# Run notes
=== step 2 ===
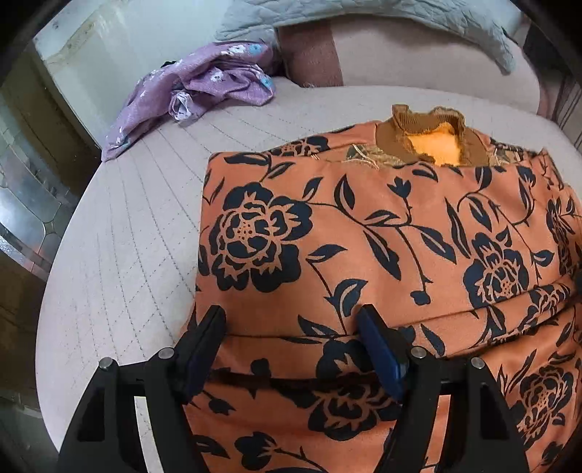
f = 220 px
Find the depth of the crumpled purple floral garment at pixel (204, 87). 10.1 in
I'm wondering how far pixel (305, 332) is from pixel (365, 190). 3.9 in
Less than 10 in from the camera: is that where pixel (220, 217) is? Yes
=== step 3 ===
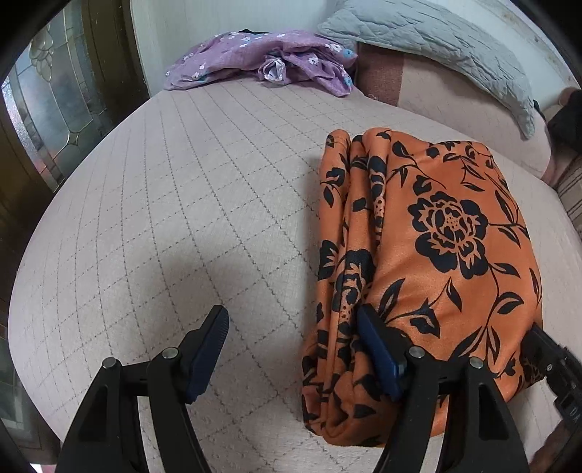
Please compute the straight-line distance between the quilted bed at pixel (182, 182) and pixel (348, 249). 7.4 in
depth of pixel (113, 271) 6.1 in
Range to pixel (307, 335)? 5.4 in
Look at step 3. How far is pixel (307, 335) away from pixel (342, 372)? 1.9 in
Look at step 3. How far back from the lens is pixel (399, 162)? 5.6 in
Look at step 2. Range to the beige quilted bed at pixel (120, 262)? 7.8 in
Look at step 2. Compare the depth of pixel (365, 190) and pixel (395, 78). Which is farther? Pixel (395, 78)
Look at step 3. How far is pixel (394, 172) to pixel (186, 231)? 6.8 in
